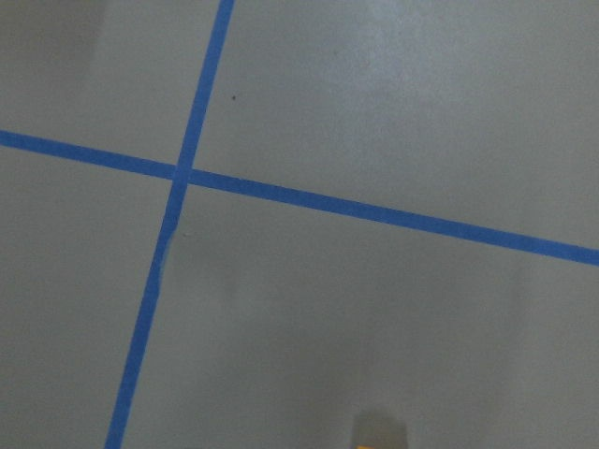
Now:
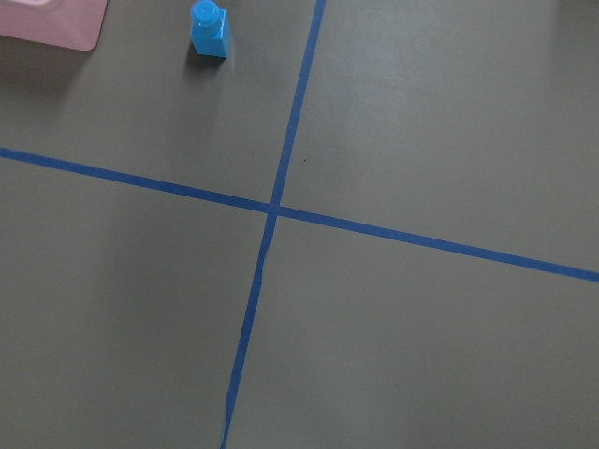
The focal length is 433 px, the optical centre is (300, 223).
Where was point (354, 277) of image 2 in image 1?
[310, 282]
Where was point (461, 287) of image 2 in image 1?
[488, 300]
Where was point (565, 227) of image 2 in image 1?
out of view
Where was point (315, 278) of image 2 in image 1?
[247, 284]
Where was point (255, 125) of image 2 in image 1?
[157, 45]
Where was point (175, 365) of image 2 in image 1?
[16, 424]
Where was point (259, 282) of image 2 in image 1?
[156, 291]
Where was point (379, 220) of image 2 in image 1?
[352, 191]
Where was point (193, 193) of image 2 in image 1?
[57, 149]
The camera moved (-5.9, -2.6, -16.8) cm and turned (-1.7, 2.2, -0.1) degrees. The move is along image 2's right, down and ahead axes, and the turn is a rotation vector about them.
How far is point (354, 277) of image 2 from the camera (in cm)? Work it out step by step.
Match in image 1: (310, 282)
Lens distortion: small
Corrected for the turn = (310, 282) rotated by (1.7, -2.2, 0.1) degrees = (293, 269)
Shift in x = 293 - 354 = -61 px
Pixels from centre = 293 - 300 = -7 px
Depth = (focal length * move right - pixels from centre * move ahead) / shift = (433 * (-5.9) - (-7) * (-16.8)) / (-61) = (-2554.7 - 117.6) / (-61) = -2672.3 / (-61) = 43.8 cm
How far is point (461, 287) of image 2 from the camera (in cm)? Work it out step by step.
Match in image 1: (488, 300)
Lens distortion: small
Corrected for the turn = (488, 300) rotated by (1.7, -2.2, 0.1) degrees = (468, 286)
Shift in x = 468 - 461 = 7 px, too small to triangulate
Depth ~ 44.1 cm
